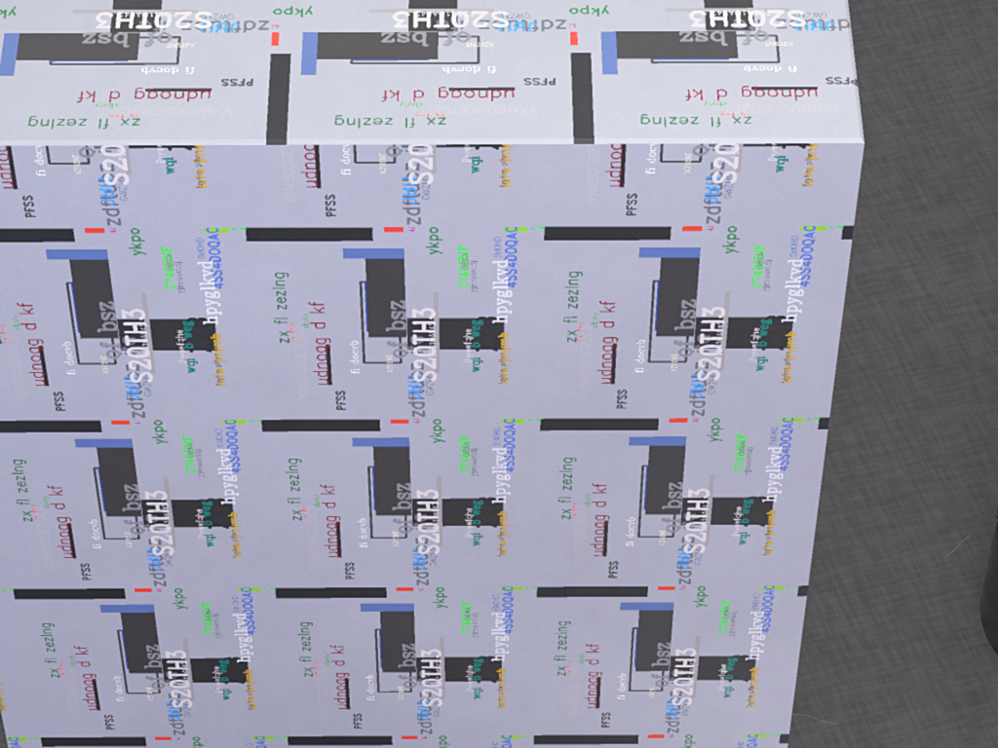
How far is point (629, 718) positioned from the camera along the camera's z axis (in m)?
0.801

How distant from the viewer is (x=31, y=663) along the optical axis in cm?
78.1

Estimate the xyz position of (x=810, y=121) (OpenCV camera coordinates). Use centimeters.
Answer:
(6.3, -5.1, 65.0)

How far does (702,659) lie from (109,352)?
177mm

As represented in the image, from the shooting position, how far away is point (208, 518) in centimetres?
73.8

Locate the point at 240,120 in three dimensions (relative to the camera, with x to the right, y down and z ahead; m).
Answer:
(-0.053, -0.052, 0.650)

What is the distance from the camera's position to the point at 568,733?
0.806 m

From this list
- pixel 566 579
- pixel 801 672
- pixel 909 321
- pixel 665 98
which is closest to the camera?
pixel 665 98

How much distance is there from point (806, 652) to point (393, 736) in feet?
0.551

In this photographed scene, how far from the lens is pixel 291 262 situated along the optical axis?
2.207 ft

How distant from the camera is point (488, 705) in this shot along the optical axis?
2.612 ft

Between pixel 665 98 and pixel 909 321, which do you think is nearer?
pixel 665 98

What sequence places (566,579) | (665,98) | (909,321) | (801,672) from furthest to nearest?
1. (909,321)
2. (801,672)
3. (566,579)
4. (665,98)

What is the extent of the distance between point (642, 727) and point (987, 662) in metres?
0.161

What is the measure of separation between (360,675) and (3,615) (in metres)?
0.089

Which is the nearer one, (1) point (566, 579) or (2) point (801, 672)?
(1) point (566, 579)

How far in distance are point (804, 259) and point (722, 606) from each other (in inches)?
4.83

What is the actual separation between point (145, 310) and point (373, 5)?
8.2cm

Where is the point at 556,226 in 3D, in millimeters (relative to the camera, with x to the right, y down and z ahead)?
(12, -31, 665)

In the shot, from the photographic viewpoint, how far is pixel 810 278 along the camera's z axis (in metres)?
0.678

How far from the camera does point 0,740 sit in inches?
35.68

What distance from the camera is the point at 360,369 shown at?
69.9 cm

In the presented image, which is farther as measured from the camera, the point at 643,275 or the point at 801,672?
the point at 801,672
